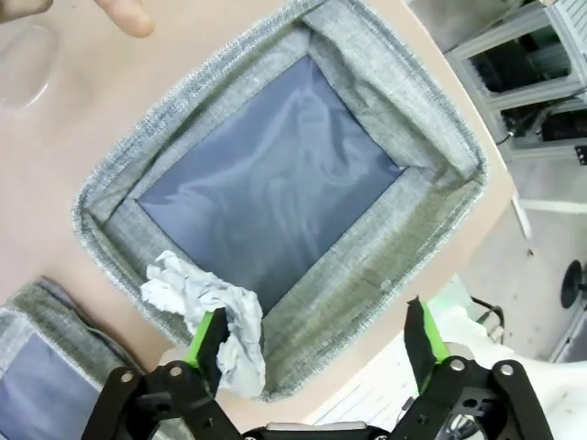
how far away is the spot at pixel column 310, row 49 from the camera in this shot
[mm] 285 mm.
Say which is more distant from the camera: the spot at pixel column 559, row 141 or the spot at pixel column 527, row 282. The spot at pixel column 527, row 282.
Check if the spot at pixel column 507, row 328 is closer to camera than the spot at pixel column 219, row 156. No.
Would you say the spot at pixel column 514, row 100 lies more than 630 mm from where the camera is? Yes.
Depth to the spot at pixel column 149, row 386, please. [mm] 90 mm.
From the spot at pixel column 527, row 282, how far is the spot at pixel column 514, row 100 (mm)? 1143 mm.
